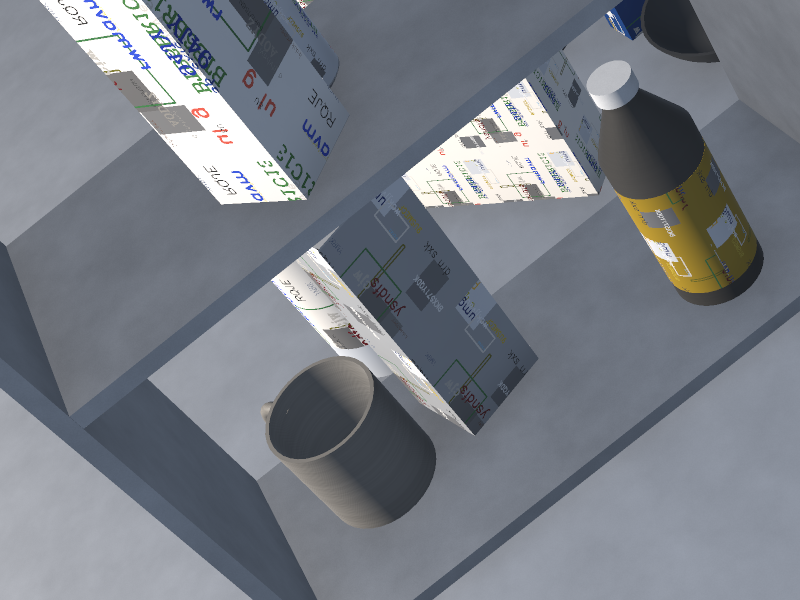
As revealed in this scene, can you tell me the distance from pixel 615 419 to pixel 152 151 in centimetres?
36.0

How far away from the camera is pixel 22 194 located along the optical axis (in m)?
1.649

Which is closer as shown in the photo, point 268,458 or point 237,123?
point 237,123

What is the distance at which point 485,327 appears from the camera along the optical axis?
1.040 metres

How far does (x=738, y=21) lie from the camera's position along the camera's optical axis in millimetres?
1010

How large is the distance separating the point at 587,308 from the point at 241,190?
0.342 meters

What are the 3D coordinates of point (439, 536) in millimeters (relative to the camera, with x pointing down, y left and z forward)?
(164, -27, 1029)

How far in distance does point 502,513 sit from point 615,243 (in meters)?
0.235

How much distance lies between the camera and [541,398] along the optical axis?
105.9cm

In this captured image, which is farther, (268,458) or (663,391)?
(268,458)

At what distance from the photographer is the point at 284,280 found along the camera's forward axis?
3.602ft

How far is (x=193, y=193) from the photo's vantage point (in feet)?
2.925

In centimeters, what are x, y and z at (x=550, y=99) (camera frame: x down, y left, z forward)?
(-15.1, -11.4, 111.8)

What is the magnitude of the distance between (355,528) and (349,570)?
0.113 feet

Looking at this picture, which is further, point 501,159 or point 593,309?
point 501,159

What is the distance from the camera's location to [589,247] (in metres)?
1.129

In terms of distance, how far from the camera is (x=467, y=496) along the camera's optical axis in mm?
1038

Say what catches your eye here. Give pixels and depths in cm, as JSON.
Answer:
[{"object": "mug", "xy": [367, 458], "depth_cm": 101.5}, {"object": "box", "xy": [421, 307], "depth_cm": 99.7}]
